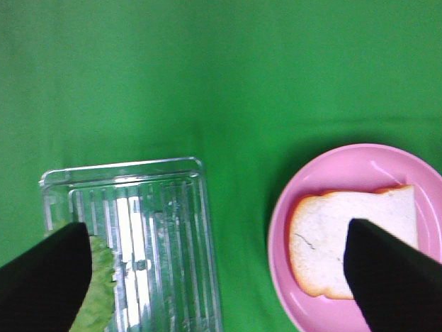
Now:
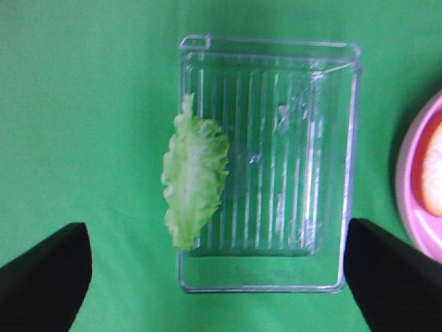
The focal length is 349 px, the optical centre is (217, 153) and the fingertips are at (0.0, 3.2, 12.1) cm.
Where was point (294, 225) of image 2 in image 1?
[188, 325]
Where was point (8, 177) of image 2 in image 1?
out of view
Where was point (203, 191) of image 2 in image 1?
[90, 307]
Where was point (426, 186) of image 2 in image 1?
[297, 269]
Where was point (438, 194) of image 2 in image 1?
[308, 275]
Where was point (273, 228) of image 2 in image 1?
out of view
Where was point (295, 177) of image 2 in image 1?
[181, 277]
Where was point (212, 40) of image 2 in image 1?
[70, 171]
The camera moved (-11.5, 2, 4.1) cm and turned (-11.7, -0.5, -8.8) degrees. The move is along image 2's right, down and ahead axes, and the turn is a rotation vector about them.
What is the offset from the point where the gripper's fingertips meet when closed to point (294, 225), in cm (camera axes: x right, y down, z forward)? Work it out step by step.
Match in image 1: (188, 325)
Lens distortion: small
Without the rotation = (188, 325) rotated by (11.7, 0.5, 8.8) degrees = (174, 238)
Disparity in x = 174 − 294 = -120 px
Pixels from centre = 174 − 217 = -43 px
Depth = (focal length × move right − pixels from centre × move ahead) ÷ disparity = (349 × (-11.5) − (-43) × 4.1) ÷ (-120) = (-4013.5 − (-176.3)) ÷ (-120) = -3837.2 ÷ (-120) = 32.0 cm
Right of the camera = (x − centre x) × depth ÷ focal length = (294 − 217) × 32.0 ÷ 349 = 7.1 cm
Down from the camera = (y − centre y) × depth ÷ focal length = (225 − 153) × 32.0 ÷ 349 = 6.6 cm
Offset = (right, down, depth) − fingertips = (7.1, 6.6, 32.0) − (0.0, 3.2, 12.1) = (7.1, 3.4, 19.9) cm
Between the fingers? no
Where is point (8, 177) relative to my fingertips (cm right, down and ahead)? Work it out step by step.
Match in image 1: out of view, so can't triangulate
Depth by eye ≈ 29.3 cm
Right of the camera = (x − centre x) × depth ÷ focal length = (8 − 217) × 29.3 ÷ 349 = -17.5 cm
Down from the camera = (y − centre y) × depth ÷ focal length = (177 − 153) × 29.3 ÷ 349 = 2.0 cm
Offset = (right, down, depth) − fingertips = (-17.5, 2.0, 29.3) − (0.0, 3.2, 12.1) = (-17.5, -1.2, 17.2) cm
Between the fingers? no
